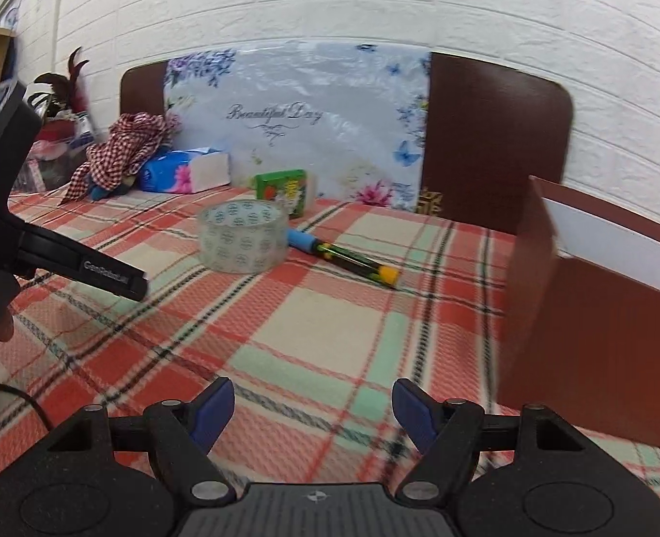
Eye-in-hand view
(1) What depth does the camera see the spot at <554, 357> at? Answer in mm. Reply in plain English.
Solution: 166 millimeters from the camera.
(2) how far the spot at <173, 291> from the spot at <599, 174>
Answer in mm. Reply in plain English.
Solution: Just about 576 millimeters.
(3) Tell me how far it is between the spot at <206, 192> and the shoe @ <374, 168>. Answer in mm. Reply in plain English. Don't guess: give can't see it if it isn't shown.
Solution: can't see it
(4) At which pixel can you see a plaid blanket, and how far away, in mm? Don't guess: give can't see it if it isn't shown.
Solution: <313, 326>, 254 millimeters
